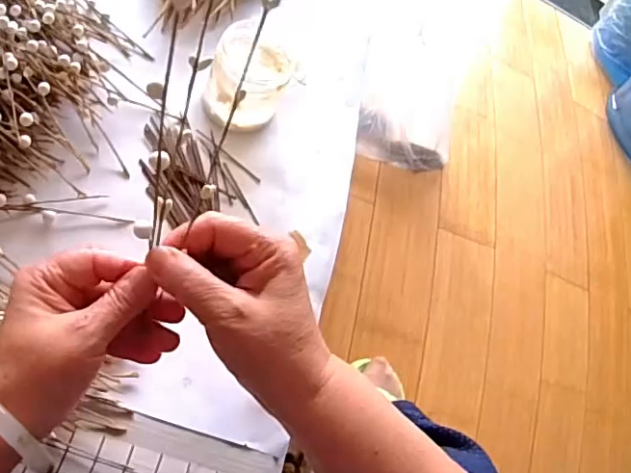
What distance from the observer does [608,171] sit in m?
1.32

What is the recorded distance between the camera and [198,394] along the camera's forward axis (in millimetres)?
405

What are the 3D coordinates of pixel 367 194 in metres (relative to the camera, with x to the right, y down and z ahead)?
(0.092, -0.073, 1.026)

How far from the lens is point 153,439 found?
376 mm

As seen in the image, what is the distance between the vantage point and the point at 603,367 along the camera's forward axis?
42.44 inches

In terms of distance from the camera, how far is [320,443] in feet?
1.00

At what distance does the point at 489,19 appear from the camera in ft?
4.53

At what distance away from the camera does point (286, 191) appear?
497 mm

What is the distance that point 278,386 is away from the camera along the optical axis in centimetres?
30.0

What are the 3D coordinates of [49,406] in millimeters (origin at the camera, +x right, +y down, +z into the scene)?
(-133, 87, 271)

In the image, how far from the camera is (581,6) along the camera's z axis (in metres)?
1.68

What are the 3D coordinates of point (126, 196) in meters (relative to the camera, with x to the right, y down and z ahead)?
(-0.145, -0.032, 0.441)
